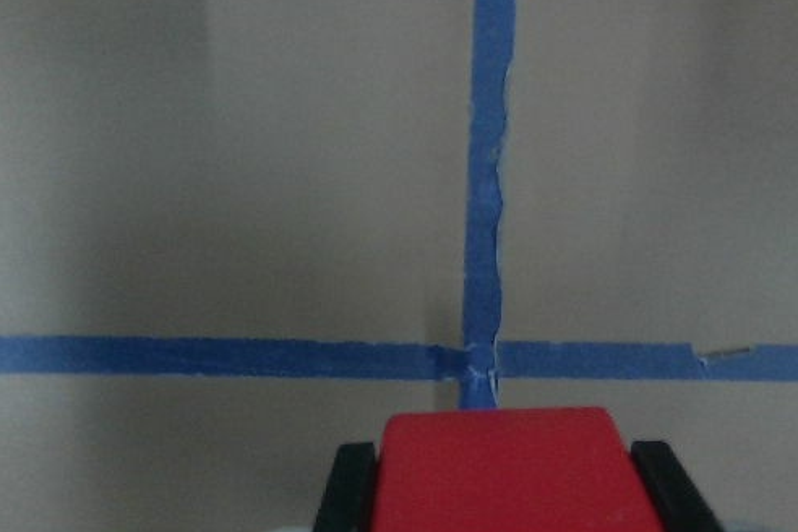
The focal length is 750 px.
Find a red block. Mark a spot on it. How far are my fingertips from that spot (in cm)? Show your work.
Where the fingertips would meet: pixel (500, 483), depth ≈ 16.0 cm
Red block: pixel (505, 503), depth ≈ 12.7 cm
Ahead = object depth − fingertip depth = 12.7 − 16.0 = -3.3 cm
Right of the fingertips ≈ -0.2 cm
Down from the fingertips ≈ -0.9 cm
Distance = √(ahead² + right² + down²) = √((-3.3)² + (-0.2)² + (-0.9)²) = 3.4 cm
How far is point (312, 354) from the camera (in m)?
0.19
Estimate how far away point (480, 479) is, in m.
0.13
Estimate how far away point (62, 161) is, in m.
0.18
